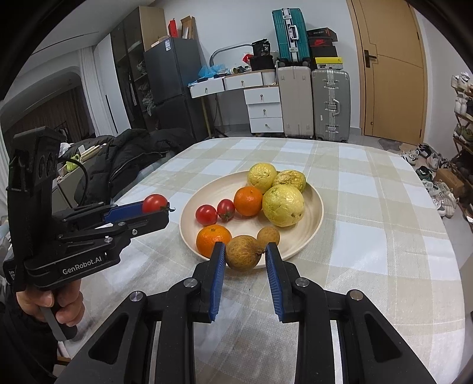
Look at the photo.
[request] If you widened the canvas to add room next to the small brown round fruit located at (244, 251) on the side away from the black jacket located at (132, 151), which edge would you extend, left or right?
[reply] right
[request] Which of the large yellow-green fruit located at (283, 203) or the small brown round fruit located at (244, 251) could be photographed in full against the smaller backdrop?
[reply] the small brown round fruit
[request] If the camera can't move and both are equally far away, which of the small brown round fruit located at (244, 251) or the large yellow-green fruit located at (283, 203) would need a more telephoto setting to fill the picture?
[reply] the small brown round fruit
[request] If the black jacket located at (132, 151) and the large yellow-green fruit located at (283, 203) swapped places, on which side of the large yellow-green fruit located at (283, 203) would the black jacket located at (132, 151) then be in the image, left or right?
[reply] right
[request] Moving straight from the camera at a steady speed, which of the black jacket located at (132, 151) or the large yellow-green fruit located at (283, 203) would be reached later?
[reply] the black jacket
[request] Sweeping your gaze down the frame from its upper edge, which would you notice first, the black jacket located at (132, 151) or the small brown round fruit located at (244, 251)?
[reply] the black jacket
